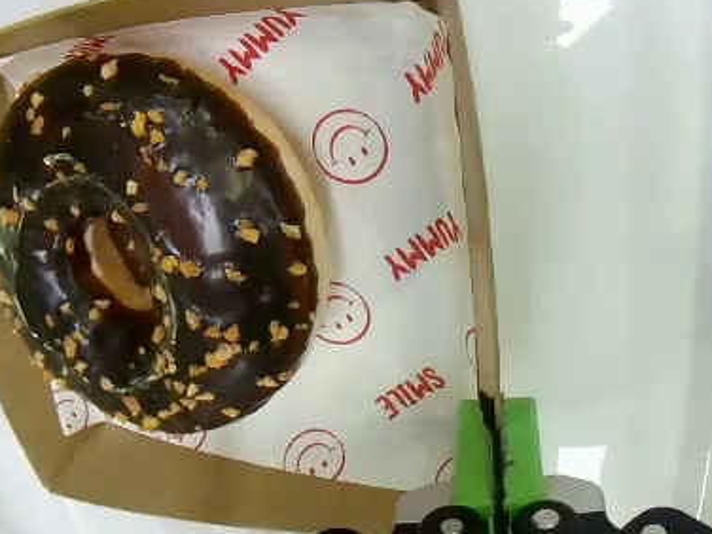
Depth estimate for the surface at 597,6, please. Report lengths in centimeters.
12.7 cm or so.
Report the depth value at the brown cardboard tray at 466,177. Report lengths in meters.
The depth is 0.141 m.
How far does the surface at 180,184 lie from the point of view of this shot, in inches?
The camera is 5.2 in from the surface at 180,184.
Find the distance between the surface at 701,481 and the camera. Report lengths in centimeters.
It's roughly 16.8 cm from the lens.
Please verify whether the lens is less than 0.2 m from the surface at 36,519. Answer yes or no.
No
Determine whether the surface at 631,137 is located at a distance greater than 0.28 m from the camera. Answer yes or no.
No
